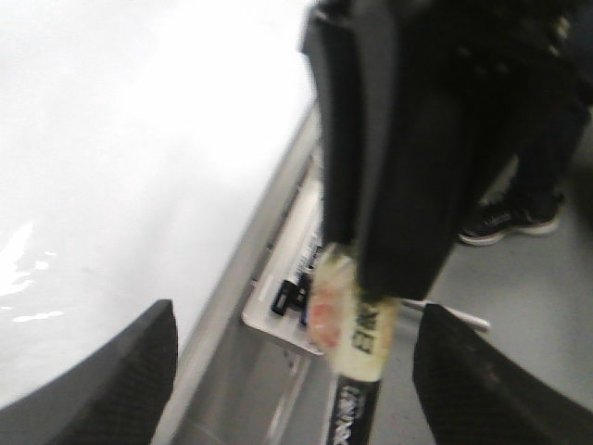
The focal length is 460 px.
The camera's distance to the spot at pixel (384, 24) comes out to 0.113 m.
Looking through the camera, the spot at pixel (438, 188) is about 0.121 m away.
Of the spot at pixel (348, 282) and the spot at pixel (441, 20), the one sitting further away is the spot at pixel (348, 282).
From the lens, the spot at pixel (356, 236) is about 0.145 m away.
